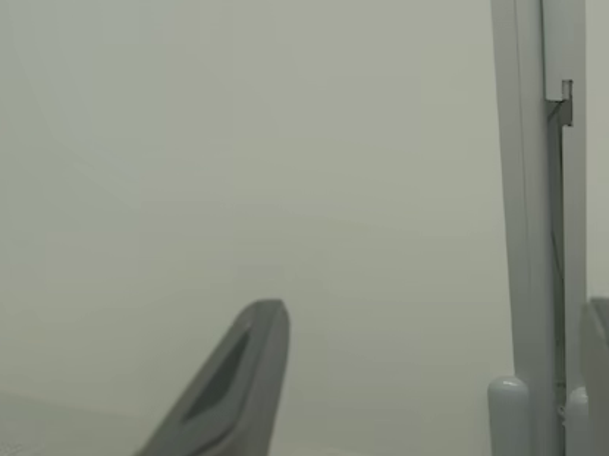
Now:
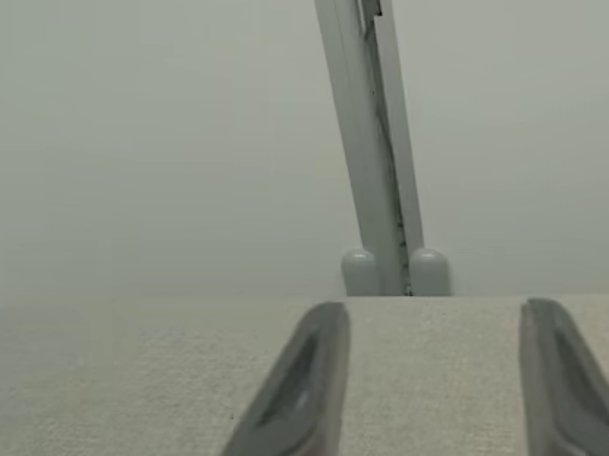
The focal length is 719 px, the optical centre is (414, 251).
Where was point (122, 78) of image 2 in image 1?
[283, 163]
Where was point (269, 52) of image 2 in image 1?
[439, 152]
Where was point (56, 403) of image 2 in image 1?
out of view
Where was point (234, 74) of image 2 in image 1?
[398, 171]
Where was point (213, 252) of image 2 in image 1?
[349, 354]
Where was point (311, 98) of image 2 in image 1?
[479, 207]
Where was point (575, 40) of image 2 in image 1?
out of view
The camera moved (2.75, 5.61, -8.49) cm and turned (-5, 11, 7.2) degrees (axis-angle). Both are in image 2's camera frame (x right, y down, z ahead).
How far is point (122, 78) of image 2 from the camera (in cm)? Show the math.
Same point in image 1: (283, 163)
Lens distortion: small
Corrected for the turn = (283, 163) rotated by (5, -11, -7.2) degrees = (115, 119)
Disparity in y = 119 − 78 = 41 px
Pixels from centre = 119 − 251 = -132 px
Depth = (focal length × move down − pixels from centre × move ahead) ÷ disparity = (719 × 5.61 − (-132) × (-8.49)) ÷ 41 = (4033.59 − 1120.68) ÷ 41 = 2912.91 ÷ 41 = 71.0 cm
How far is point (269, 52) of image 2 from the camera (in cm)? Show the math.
Same point in image 1: (439, 152)
Lens distortion: small
Corrected for the turn = (439, 152) rotated by (5, -11, -7.2) degrees = (282, 92)
Disparity in y = 92 − 52 = 40 px
Pixels from centre = 92 − 251 = -159 px
Depth = (focal length × move down − pixels from centre × move ahead) ÷ disparity = (719 × 5.61 − (-159) × (-8.49)) ÷ 40 = (4033.59 − 1349.91) ÷ 40 = 2683.68 ÷ 40 = 67.1 cm
